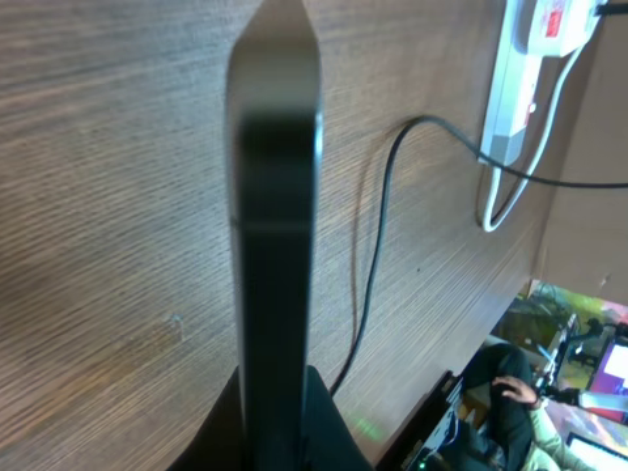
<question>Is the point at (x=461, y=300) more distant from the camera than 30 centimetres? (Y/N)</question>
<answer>Y.</answer>
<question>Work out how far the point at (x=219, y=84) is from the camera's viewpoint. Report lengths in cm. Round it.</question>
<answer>16 centimetres.</answer>
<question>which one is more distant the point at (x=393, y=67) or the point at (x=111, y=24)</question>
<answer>The point at (x=393, y=67).</answer>
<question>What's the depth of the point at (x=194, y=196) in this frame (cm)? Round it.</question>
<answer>17 centimetres.</answer>
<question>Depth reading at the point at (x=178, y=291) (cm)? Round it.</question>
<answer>18 centimetres.</answer>
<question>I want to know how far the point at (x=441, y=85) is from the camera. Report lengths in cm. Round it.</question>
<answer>31 centimetres.</answer>
